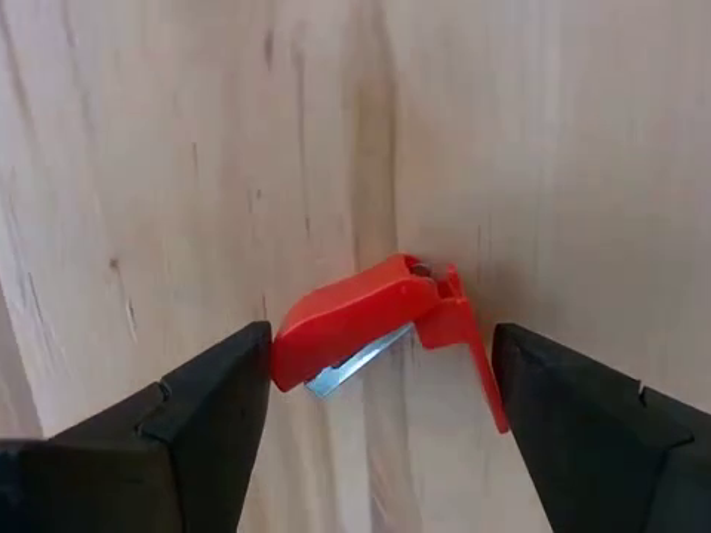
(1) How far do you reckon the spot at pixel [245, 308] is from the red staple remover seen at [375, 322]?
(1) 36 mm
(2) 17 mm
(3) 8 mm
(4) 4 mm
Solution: 1
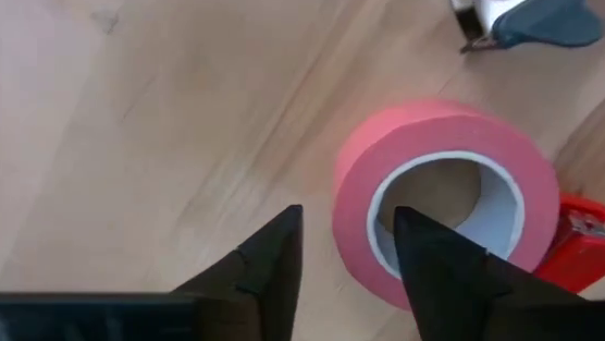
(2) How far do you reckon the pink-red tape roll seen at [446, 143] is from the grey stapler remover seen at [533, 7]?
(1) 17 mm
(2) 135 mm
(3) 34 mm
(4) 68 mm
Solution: 3
